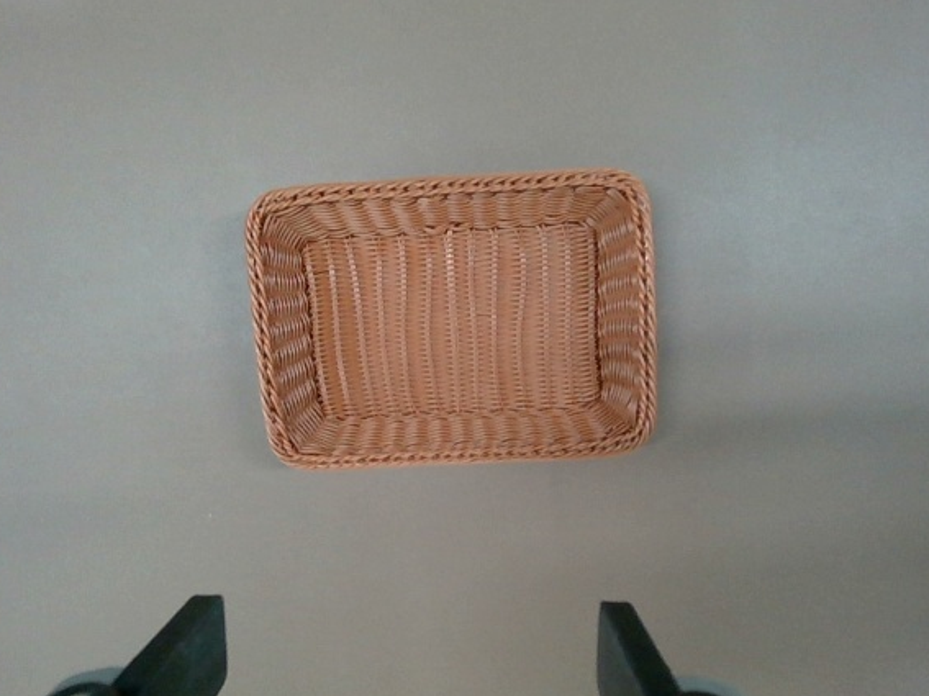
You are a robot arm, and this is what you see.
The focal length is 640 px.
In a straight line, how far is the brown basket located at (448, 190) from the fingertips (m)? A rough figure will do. approx 0.44 m
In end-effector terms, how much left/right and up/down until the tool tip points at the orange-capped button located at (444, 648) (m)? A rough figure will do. No orange-capped button in view, so I can't say.
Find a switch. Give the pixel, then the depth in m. This image doesn't seem to have a switch in it.
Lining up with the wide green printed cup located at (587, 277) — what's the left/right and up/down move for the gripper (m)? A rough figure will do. I can't spot any wide green printed cup.
